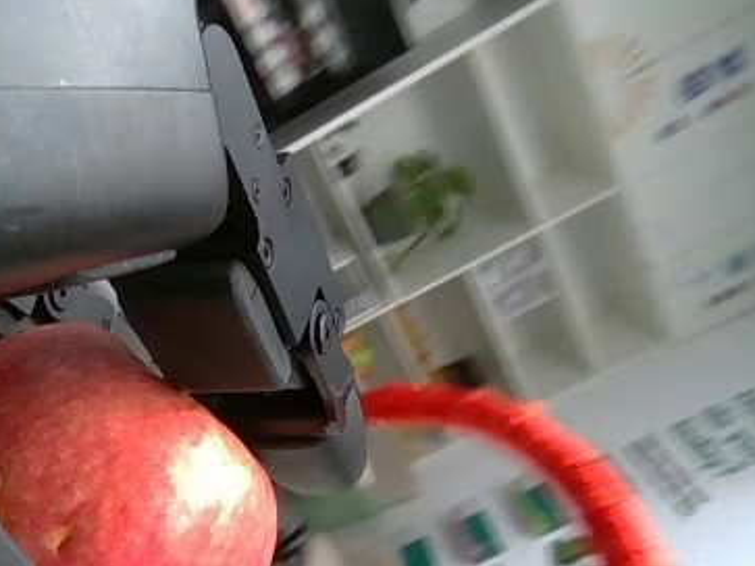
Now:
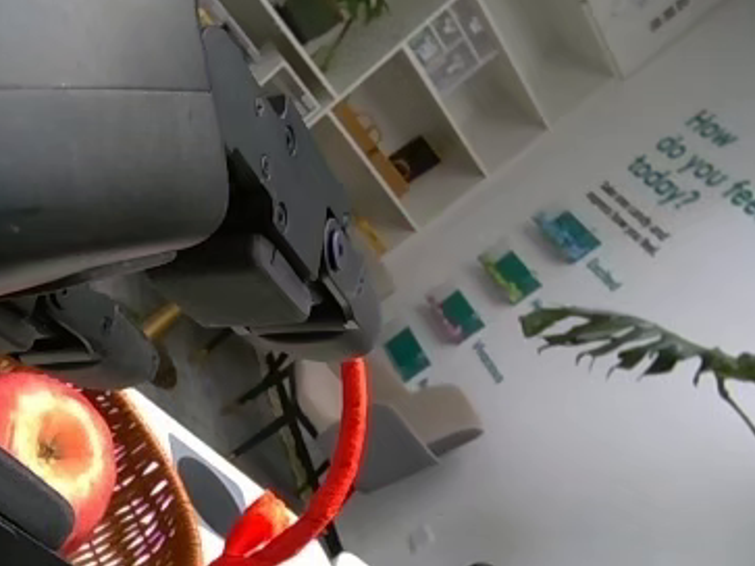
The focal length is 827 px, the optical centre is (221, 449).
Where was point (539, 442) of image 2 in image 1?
out of view
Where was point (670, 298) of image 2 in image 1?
[703, 564]
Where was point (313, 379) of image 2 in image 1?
[319, 565]
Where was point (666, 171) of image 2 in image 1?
[711, 438]
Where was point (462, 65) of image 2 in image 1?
[523, 298]
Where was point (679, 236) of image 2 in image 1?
[716, 504]
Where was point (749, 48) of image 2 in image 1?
out of view
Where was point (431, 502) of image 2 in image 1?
out of view
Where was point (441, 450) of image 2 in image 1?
out of view
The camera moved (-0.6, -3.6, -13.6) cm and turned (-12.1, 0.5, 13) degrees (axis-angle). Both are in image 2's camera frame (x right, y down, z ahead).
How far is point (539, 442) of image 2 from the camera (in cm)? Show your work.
Match in image 1: out of view, so can't triangulate
Depth by eye ≈ 298.5 cm
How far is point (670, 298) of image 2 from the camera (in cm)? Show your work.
Match in image 1: (703, 564)
Lens distortion: small
Corrected for the turn = (703, 564) rotated by (12.1, -0.5, -13) degrees = (690, 279)
Parallax in x = 690 - 670 = 20 px
Pixels from centre = 690 - 221 = 469 px
Depth = (focal length × move right - pixels from centre × move ahead) / parallax = (827 × (-0.6) - 469 × (-13.6)) / 20 = (-496.2 - (-6378.4)) / 20 = 5882.2 / 20 = 294.1 cm
